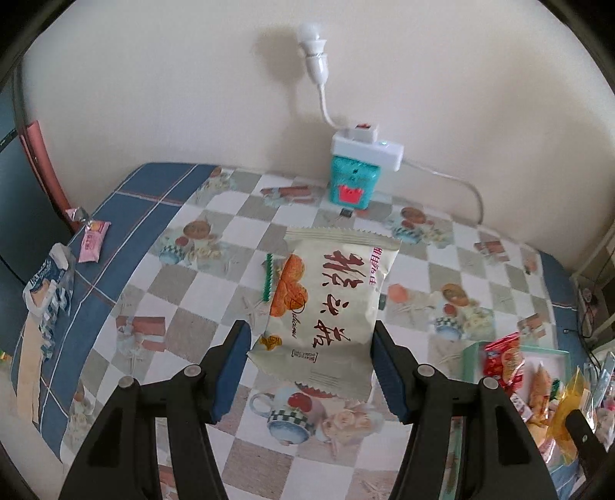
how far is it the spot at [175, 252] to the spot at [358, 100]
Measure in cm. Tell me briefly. Best guess: 39.3 centimeters.
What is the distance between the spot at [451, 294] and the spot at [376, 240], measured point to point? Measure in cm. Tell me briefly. I'd say 27.9 centimeters.
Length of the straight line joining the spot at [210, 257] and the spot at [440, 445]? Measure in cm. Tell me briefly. Just about 35.4 centimeters.
